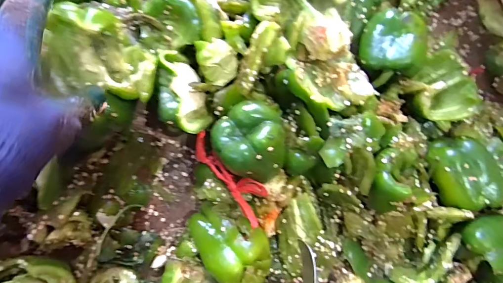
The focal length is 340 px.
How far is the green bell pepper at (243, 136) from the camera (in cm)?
32.2
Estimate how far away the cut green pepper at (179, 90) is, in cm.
32.3
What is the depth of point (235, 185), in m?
0.321
